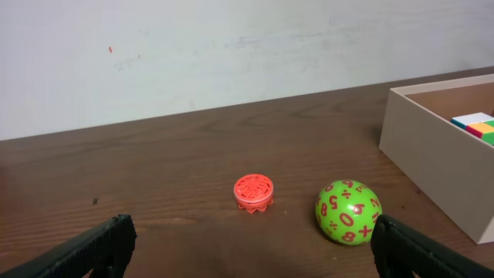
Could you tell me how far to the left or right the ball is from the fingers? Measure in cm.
Right: 9.5 centimeters

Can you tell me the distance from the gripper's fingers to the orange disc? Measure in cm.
22.8 centimeters

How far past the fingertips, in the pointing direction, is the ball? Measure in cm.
11.1 centimeters

